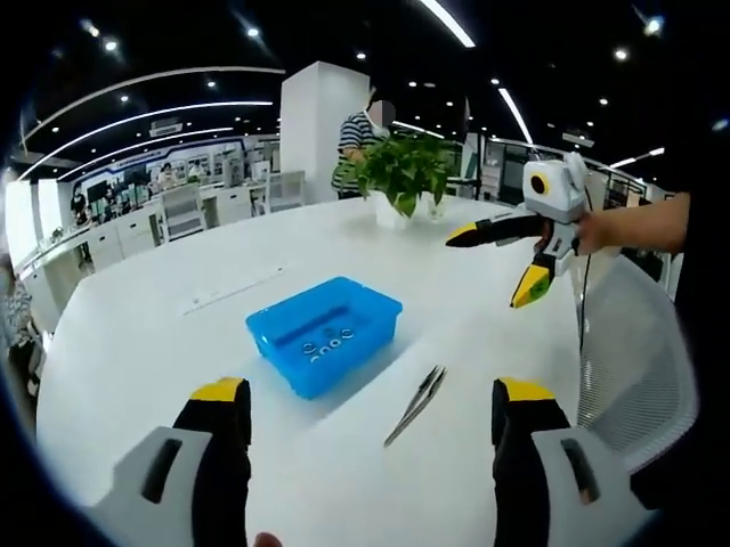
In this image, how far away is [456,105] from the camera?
3.823 m

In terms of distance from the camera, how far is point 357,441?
0.186m

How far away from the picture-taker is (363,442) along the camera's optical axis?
18.5 cm

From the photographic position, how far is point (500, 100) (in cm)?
319.7

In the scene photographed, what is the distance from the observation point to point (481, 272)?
0.524 meters

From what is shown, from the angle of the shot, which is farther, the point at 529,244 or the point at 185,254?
the point at 529,244

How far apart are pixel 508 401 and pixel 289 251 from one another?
610 millimetres

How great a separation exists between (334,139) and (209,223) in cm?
203.7

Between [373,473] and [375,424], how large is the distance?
55 mm

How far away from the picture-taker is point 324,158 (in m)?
3.012

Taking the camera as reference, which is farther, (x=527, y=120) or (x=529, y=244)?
(x=527, y=120)

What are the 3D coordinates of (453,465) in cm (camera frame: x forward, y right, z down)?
(15.7, 7.5, 17.4)

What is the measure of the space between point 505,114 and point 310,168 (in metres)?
4.140

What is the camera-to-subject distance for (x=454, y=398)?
23.1cm

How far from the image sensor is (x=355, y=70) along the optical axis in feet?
9.069

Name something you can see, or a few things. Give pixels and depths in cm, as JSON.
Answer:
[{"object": "container", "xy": [325, 337], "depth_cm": 31.8}, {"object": "tweezers", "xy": [416, 403], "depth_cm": 22.7}]

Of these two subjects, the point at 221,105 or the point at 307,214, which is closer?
the point at 307,214

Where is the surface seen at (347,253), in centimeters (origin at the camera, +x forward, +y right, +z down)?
(60.5, -5.8, -5.2)
